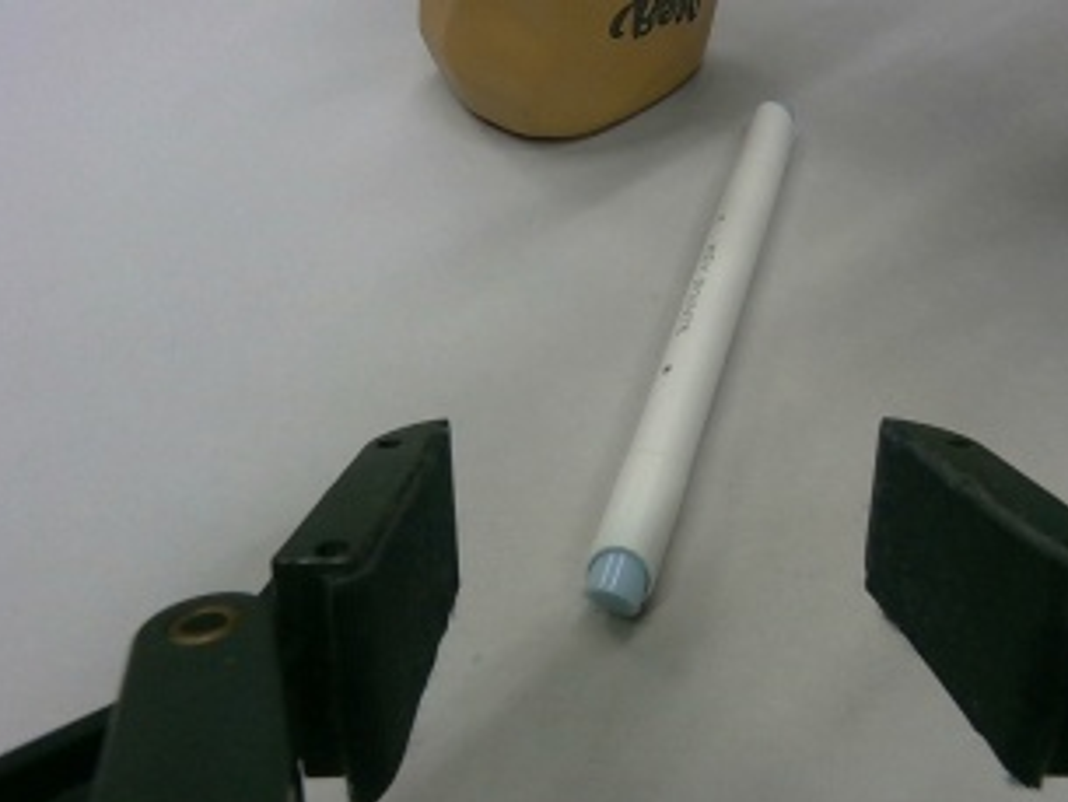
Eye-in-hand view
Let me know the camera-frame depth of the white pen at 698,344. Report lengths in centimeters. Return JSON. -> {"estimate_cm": 15.8}
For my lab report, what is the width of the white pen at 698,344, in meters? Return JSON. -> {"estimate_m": 0.013}
